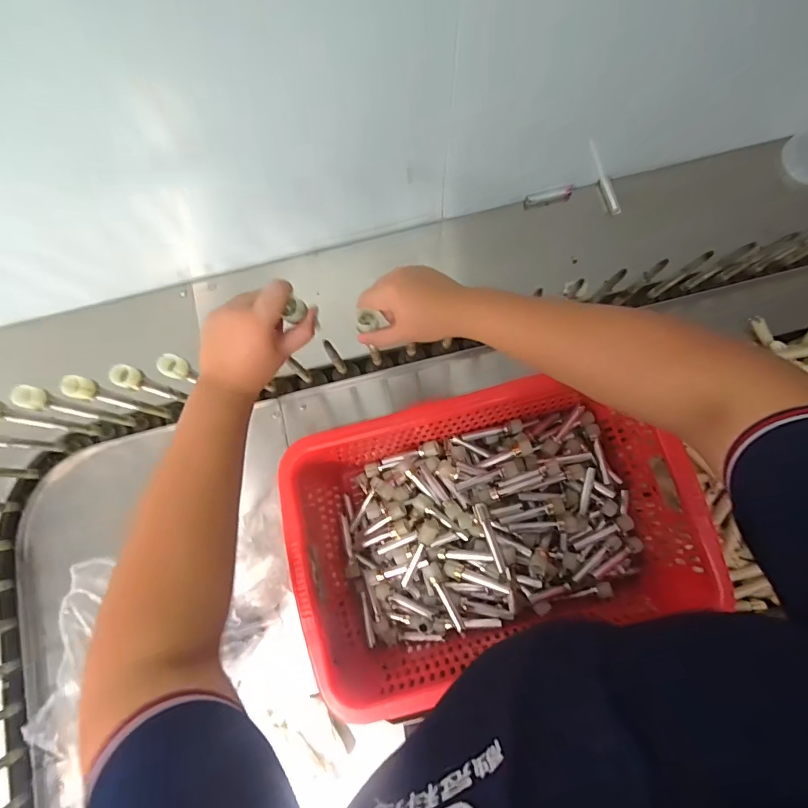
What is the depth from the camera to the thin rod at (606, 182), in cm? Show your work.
Edges: (589, 142), (617, 215)
Real size across the view ~ 12.0 cm
Size in the image = sqrt((617 - 589)**2 + (215 - 142)**2) = 78 px
Focal length ~ 450 px
Distance = focal length * real size / size in the image = 450 * 12.0 / 78 = 69.2 cm
